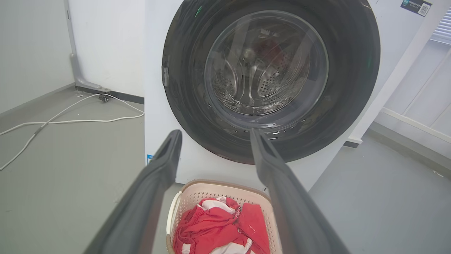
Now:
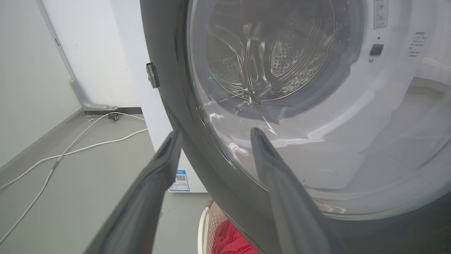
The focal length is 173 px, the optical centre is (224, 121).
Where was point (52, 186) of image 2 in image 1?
[32, 150]
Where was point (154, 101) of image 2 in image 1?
[160, 96]
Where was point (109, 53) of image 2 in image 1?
[116, 39]
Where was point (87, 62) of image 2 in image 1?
[92, 42]
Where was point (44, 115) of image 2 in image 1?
[37, 81]
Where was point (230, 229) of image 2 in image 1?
[195, 215]
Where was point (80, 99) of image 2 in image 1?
[75, 73]
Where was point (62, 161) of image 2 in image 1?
[45, 129]
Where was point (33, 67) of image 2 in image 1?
[40, 33]
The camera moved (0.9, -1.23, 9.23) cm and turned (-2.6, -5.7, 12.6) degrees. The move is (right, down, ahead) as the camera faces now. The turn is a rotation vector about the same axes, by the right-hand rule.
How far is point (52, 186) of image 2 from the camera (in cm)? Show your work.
In image 1: (32, 150)
Lens distortion: too large to triangulate
Depth ≈ 66.5 cm
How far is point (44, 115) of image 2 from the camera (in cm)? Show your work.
In image 1: (37, 81)
Lens distortion: too large to triangulate
Depth ≈ 82.1 cm
